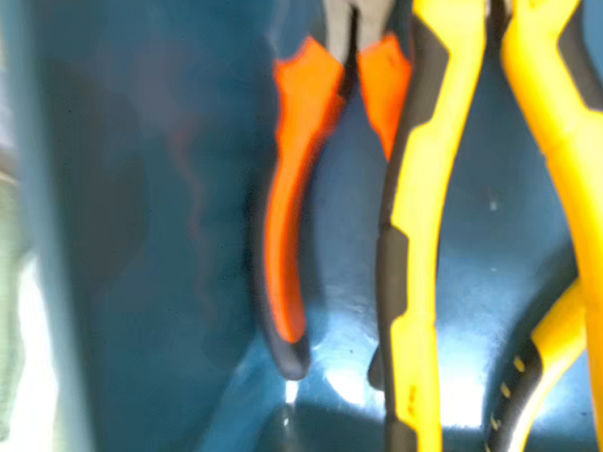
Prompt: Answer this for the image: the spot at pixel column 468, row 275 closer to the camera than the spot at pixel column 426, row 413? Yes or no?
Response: no

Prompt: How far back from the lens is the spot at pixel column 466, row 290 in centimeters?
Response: 11.1 centimeters

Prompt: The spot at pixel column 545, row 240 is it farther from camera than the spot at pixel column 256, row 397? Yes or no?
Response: no

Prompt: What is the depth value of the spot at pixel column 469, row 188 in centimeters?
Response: 10.6 centimeters

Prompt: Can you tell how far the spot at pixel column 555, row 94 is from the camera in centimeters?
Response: 6.4 centimeters

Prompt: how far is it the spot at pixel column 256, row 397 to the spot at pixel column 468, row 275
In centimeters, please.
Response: 7.6 centimeters

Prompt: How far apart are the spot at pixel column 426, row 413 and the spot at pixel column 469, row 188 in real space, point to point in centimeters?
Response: 6.5 centimeters

